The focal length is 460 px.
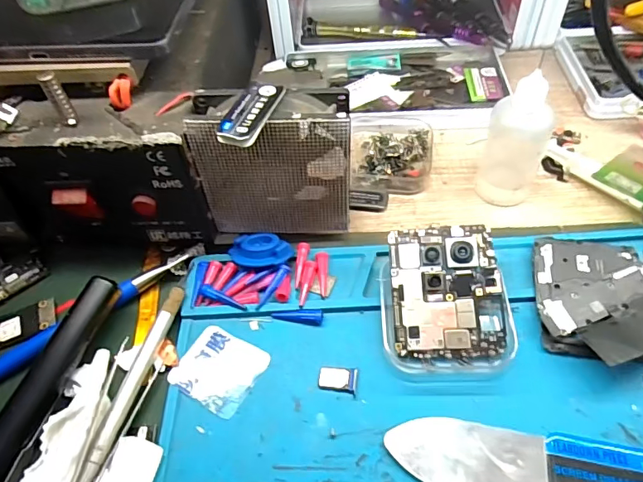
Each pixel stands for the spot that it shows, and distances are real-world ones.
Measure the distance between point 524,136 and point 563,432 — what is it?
15.1 centimetres

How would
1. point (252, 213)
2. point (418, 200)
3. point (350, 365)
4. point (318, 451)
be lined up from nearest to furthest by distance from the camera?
point (318, 451) < point (350, 365) < point (252, 213) < point (418, 200)

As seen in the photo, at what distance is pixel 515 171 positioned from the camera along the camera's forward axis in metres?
0.28

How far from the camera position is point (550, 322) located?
229mm

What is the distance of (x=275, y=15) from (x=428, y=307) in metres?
0.27

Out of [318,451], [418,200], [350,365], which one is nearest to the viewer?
[318,451]

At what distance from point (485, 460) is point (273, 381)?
101 mm

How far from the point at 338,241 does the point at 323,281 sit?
0.120 feet

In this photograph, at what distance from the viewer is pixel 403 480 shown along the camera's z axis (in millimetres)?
197

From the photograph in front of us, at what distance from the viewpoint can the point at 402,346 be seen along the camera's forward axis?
22.8 cm

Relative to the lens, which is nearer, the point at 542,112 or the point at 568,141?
the point at 542,112

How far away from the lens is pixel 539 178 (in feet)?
1.01

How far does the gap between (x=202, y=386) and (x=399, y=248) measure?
12.1cm

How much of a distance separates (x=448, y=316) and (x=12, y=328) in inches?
9.12

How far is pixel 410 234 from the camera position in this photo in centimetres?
24.3

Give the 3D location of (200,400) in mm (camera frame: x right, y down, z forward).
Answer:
(-59, 77, 223)

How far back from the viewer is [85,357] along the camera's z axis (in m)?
0.23

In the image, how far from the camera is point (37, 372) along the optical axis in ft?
0.72

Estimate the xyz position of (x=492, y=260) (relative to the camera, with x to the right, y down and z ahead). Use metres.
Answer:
(0.088, 0.010, 0.237)

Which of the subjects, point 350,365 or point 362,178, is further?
point 362,178

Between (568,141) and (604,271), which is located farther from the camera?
(568,141)

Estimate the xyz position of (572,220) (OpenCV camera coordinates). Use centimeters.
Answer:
(15.3, -1.2, 28.1)

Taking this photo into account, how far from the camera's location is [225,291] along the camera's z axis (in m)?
0.26
